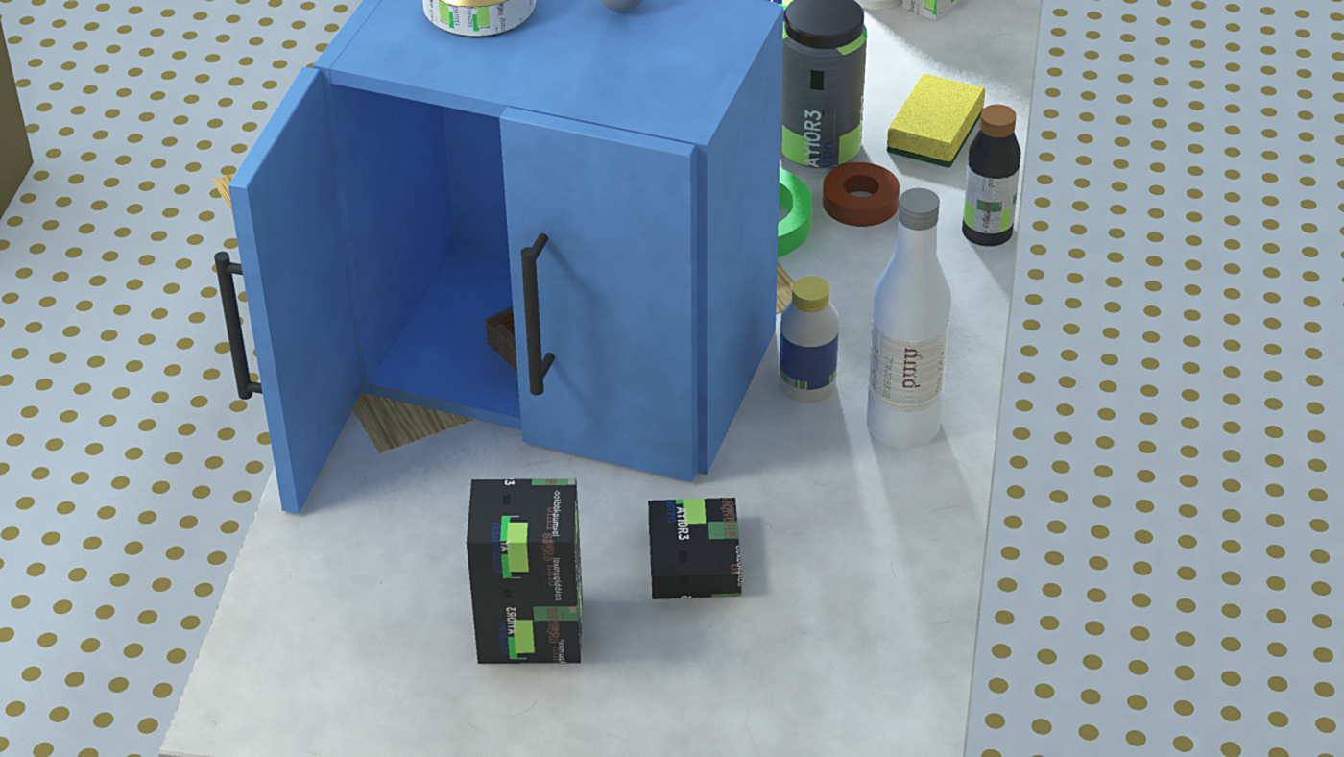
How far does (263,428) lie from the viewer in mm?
3209

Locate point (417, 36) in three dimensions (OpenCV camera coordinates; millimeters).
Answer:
(-191, -257, 1861)

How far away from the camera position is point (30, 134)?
3.68 meters

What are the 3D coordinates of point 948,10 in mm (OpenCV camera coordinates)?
(273, -364, 2452)

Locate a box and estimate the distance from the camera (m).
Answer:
(694, 549), 1.886 m

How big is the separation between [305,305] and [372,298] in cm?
13.3

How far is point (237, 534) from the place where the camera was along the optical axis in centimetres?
307.1

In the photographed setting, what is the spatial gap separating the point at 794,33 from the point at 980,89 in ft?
0.74

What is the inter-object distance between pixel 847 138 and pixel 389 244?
46.5 cm

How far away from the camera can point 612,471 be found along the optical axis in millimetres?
1987

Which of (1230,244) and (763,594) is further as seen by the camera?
(1230,244)

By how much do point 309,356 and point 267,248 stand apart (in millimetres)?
148

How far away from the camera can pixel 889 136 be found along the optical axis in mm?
2275

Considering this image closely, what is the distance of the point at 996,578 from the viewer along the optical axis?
118.28 inches

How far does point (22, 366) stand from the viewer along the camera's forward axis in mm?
3302

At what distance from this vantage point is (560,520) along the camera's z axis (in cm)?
176.5

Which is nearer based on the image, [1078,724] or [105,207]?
[1078,724]

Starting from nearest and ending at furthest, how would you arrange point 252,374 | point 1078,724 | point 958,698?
point 958,698, point 1078,724, point 252,374
